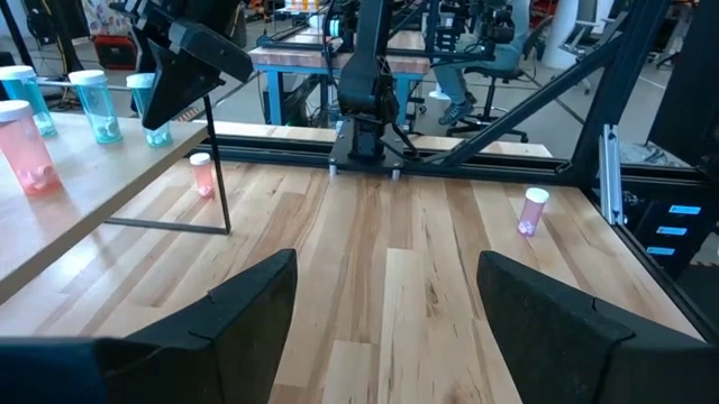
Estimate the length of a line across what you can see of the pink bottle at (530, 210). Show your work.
Real size ~ 6.6 cm
Edges: (521, 234), (539, 189)
Size in the image = sqrt((539 - 521)**2 + (234 - 189)**2) = 48 px
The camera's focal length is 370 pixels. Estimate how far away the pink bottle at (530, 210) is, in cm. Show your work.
Distance from the camera = focal length * real size / size in the image = 370 * 6.6 / 48 = 50.9 cm
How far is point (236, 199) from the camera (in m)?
0.540
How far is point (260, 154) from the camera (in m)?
0.638
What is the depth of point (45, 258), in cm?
21.5
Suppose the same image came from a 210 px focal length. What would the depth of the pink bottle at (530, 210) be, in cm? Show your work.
Distance from the camera = focal length * real size / size in the image = 210 * 6.6 / 48 = 28.9 cm
